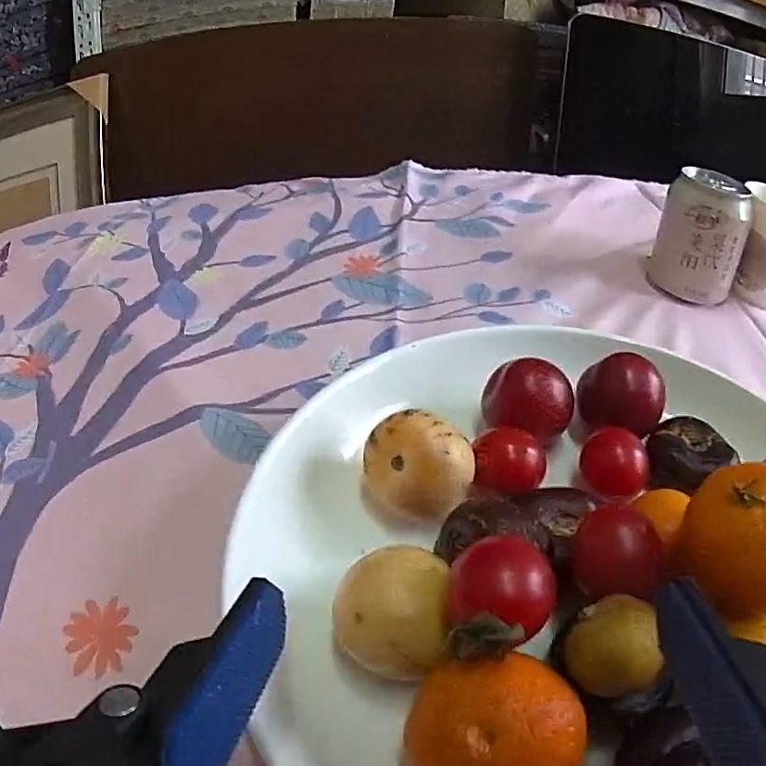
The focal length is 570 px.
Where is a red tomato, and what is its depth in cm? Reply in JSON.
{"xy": [501, 580], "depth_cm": 13.7}
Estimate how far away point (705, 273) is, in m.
0.37
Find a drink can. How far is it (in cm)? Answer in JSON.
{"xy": [707, 212], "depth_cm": 33.9}
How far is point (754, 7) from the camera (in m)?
0.89
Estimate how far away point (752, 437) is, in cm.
25.0
